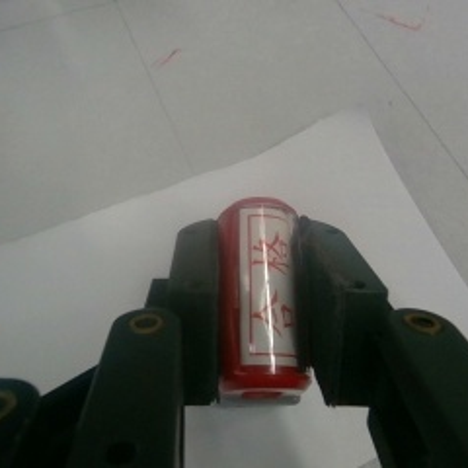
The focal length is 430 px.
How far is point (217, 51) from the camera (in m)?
0.175
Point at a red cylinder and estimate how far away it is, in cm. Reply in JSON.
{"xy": [264, 379], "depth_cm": 8.6}
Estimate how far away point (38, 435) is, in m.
0.058
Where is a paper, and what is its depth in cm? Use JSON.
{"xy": [38, 293], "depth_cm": 13.1}
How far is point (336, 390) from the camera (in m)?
0.077
